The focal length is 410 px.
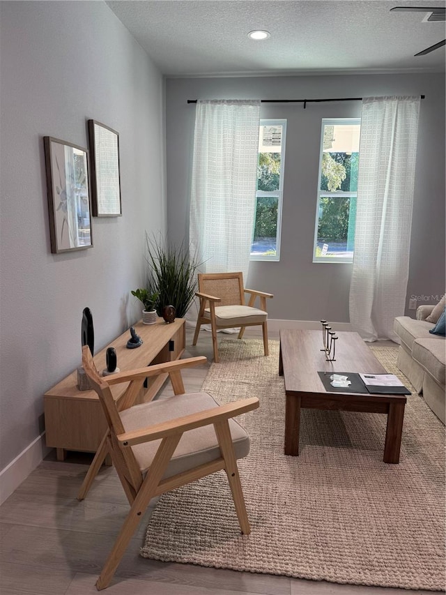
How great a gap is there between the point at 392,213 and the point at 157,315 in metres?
2.63

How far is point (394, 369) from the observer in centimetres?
351

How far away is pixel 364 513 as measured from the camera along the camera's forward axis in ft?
6.00

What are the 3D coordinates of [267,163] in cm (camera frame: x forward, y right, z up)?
(446, 49, 147)

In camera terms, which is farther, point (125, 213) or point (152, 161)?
point (152, 161)

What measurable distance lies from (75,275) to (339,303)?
302 cm

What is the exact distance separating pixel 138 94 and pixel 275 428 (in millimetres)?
2996

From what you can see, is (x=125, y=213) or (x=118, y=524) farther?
(x=125, y=213)

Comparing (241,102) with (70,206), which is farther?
(241,102)

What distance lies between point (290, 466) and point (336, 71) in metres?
3.84

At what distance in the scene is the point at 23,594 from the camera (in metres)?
1.43

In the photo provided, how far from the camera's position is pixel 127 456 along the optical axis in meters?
1.41

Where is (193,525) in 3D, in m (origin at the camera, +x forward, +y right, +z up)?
(1.73, -0.13, -0.97)

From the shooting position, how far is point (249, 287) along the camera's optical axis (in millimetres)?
4621

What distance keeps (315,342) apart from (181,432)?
1.85m

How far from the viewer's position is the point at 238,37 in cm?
332

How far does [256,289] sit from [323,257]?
2.74 feet

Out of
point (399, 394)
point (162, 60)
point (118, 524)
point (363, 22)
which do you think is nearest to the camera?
point (118, 524)

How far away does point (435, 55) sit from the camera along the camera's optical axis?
367 centimetres

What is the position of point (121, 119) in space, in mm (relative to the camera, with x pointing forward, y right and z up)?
(3199, -799, 1401)

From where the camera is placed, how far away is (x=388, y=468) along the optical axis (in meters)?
2.16

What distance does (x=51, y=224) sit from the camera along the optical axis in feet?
7.19

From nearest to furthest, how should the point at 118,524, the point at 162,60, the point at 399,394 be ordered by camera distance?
the point at 118,524
the point at 399,394
the point at 162,60
